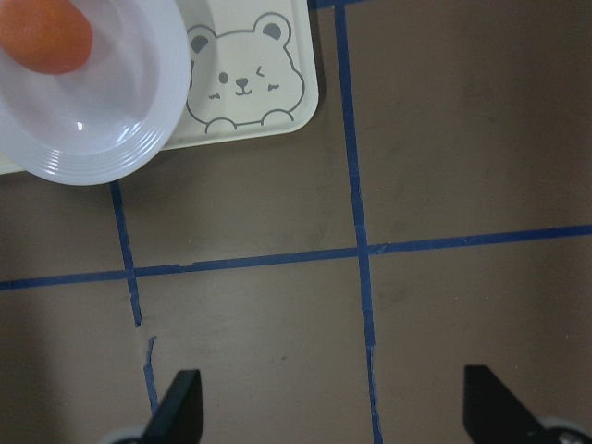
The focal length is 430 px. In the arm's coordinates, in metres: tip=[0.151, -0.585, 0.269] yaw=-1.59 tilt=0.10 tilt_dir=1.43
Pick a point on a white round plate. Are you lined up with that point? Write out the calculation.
White round plate: pixel (83, 127)
Going straight down, the gripper lands at: (336, 251)
Offset right in the picture ≈ -0.253 m
Offset up in the picture ≈ 0.131 m
Picture right, in the arm's axes = (cos(yaw), sin(yaw)) = (cos(-1.59), sin(-1.59)) = (-0.019, -1.000)
Picture up, in the arm's axes = (-sin(yaw), cos(yaw)) = (1.000, -0.019)
Move = offset right × picture right + offset up × picture up = -0.253 × (-0.019, -1.000) + 0.131 × (1.000, -0.019) = (0.136, 0.251) m
Goal = tip + move = (0.151, -0.585) + (0.136, 0.251) = (0.287, -0.334) m
Distance to move = √(0.136² + 0.251²) = 0.285 m
Lined up (within 0.02 m)? 0.285 ≥ 0.02, so no
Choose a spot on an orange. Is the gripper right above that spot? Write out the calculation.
Orange: pixel (46, 34)
Going straight down, the gripper lands at: (336, 251)
Offset right in the picture ≈ -0.233 m
Offset up in the picture ≈ 0.197 m
Picture right, in the arm's axes = (cos(yaw), sin(yaw)) = (cos(-1.59), sin(-1.59)) = (-0.019, -1.000)
Picture up, in the arm's axes = (-sin(yaw), cos(yaw)) = (1.000, -0.019)
Move = offset right × picture right + offset up × picture up = -0.233 × (-0.019, -1.000) + 0.197 × (1.000, -0.019) = (0.201, 0.229) m
Goal = tip + move = (0.151, -0.585) + (0.201, 0.229) = (0.352, -0.356) m
Distance to move = √(0.201² + 0.229²) = 0.305 m
Lined up (within 0.02 m)? 0.305 ≥ 0.02, so no
